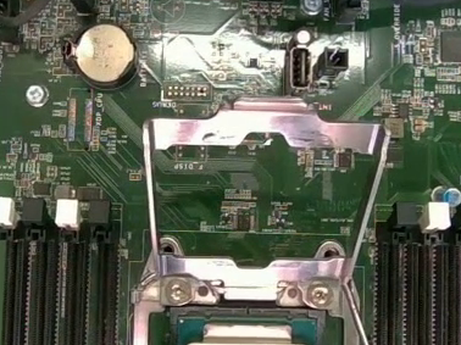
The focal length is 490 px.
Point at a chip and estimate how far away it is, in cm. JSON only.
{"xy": [454, 40], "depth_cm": 16.9}
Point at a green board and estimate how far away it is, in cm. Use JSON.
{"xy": [259, 201], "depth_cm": 16.6}
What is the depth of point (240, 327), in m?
0.156
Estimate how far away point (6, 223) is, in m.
0.147
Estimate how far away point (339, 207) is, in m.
0.166
